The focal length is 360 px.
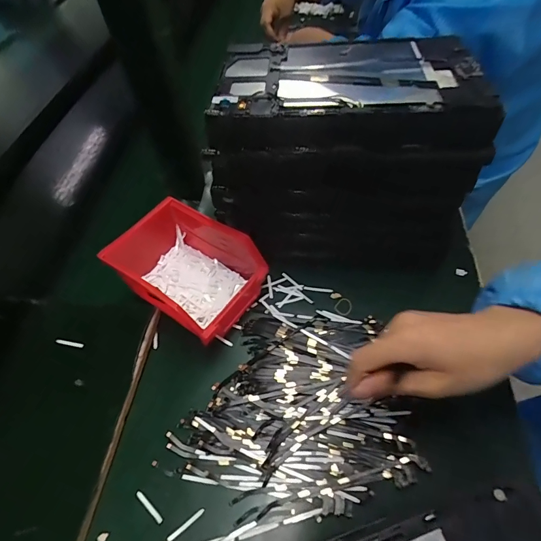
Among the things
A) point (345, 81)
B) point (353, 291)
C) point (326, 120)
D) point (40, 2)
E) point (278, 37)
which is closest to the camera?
point (326, 120)

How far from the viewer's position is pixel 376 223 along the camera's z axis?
0.370 m

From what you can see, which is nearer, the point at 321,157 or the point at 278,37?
the point at 321,157

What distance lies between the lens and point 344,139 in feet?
1.009

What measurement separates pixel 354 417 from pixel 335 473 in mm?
48

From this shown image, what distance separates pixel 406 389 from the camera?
260 mm

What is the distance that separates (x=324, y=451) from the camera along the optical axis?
1.018 ft

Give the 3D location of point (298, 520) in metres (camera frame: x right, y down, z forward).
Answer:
(0.022, 0.195, 0.284)

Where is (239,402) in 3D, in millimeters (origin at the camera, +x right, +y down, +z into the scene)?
(-29, 123, 337)

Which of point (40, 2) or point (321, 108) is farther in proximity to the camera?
point (40, 2)

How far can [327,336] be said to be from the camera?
14.86 inches

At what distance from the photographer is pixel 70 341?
382 mm

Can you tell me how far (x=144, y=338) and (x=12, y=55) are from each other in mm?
1733

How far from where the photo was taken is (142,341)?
1.218 feet

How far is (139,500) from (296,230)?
0.284 meters

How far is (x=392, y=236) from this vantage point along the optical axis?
37.8cm

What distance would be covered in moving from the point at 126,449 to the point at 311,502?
0.541 feet

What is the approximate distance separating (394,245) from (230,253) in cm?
17.8

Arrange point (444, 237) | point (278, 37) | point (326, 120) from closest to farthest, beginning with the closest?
point (326, 120) → point (444, 237) → point (278, 37)

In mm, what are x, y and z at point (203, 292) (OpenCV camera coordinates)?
(-74, 24, 403)

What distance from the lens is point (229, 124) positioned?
1.023ft

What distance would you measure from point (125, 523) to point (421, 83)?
44.7 cm

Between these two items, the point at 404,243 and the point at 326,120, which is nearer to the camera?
the point at 326,120
